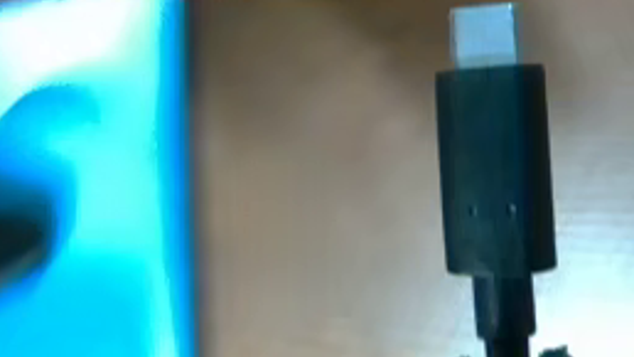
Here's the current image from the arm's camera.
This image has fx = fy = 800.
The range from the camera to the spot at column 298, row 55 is 349mm.
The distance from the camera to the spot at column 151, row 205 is 211mm.
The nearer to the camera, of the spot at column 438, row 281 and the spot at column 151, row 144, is the spot at column 151, row 144.
